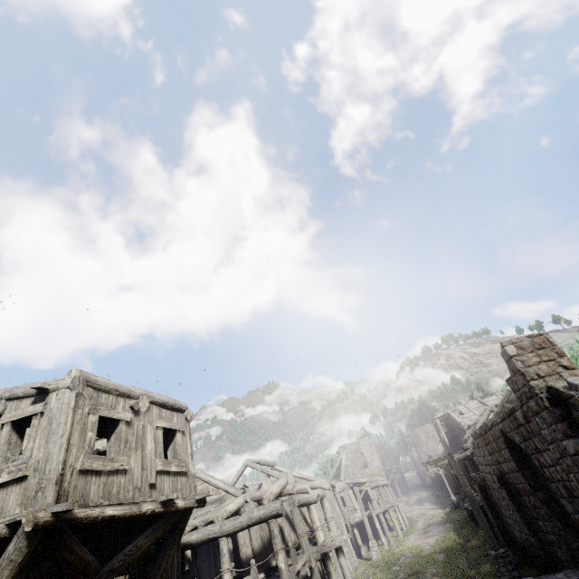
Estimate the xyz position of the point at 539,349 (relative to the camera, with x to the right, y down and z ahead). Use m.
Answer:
(7.23, 1.74, 8.37)

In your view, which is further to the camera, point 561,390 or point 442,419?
point 442,419

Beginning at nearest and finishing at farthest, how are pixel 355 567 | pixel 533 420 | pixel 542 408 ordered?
pixel 542 408 < pixel 533 420 < pixel 355 567

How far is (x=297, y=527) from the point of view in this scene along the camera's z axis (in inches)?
521

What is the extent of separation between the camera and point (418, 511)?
42625 mm

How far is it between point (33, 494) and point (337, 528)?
24352 mm

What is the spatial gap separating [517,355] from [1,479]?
13145 mm

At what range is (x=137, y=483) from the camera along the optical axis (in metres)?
7.49

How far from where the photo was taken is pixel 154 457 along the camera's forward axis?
27.3ft

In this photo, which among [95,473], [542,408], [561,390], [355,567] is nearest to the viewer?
[95,473]

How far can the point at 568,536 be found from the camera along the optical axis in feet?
33.6

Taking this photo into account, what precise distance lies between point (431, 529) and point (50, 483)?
1354 inches

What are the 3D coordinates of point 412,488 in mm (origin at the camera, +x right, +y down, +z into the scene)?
(27735, 44929, 65500)

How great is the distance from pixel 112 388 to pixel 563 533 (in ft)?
52.7

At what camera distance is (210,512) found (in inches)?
575

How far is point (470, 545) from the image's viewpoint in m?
18.1

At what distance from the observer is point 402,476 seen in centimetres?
6569

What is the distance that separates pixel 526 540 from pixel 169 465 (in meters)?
16.2

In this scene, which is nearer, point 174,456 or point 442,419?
point 174,456

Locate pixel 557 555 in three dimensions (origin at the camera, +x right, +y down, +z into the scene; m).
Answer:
(10.42, 10.35, 11.24)

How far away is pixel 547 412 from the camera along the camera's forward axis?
25.3ft

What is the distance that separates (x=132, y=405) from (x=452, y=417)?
45334 mm

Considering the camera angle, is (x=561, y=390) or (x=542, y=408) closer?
(x=561, y=390)
